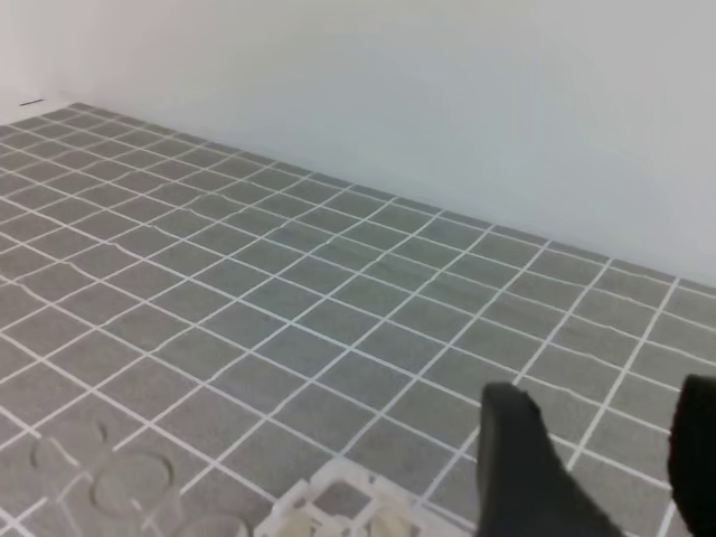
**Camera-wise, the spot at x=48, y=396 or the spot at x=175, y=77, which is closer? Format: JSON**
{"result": "spot at x=48, y=396"}

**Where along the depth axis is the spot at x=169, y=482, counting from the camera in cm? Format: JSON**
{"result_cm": 32.9}

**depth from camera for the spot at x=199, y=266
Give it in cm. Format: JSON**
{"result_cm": 51.1}

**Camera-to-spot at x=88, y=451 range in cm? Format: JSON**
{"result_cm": 34.6}

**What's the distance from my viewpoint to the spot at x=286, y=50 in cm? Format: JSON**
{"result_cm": 63.5}

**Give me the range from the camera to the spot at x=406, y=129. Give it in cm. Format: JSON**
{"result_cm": 59.7}

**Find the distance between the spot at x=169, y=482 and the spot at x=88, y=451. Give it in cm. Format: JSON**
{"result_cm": 4.9}

